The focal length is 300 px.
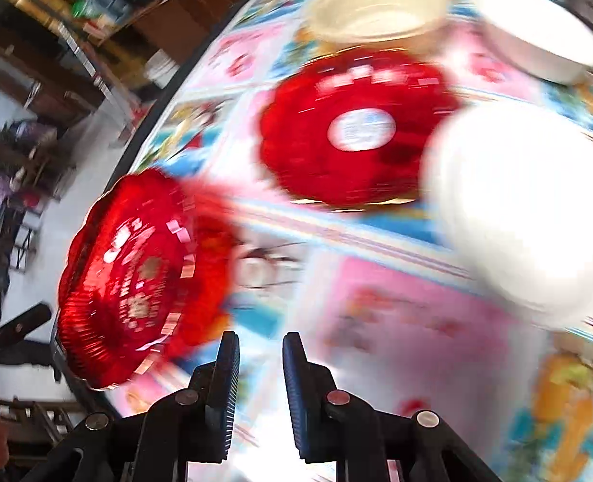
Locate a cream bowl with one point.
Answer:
(377, 14)

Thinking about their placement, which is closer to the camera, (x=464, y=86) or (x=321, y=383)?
(x=321, y=383)

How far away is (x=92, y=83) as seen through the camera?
2567 mm

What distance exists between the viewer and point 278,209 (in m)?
0.226

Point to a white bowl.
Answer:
[525, 205]

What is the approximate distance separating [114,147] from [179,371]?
8.131 feet

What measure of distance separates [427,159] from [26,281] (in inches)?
138.96

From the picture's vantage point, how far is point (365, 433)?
0.196 ft

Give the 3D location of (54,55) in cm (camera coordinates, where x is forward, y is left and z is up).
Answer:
(208.3, 273.9, 234.3)

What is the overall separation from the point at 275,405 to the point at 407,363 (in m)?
0.088

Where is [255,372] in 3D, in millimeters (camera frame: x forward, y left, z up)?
(184, 26, -89)

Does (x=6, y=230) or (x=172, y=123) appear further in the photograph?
(x=6, y=230)

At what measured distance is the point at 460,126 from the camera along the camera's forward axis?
143 millimetres

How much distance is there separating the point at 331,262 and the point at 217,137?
0.188 m

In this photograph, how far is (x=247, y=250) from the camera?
223mm

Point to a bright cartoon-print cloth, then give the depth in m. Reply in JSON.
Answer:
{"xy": [406, 330], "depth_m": 0.161}

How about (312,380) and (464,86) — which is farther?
(464,86)

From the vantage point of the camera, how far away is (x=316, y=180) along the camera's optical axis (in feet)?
0.705

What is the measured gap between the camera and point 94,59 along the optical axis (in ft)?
4.667

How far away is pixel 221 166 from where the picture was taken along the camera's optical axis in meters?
0.270
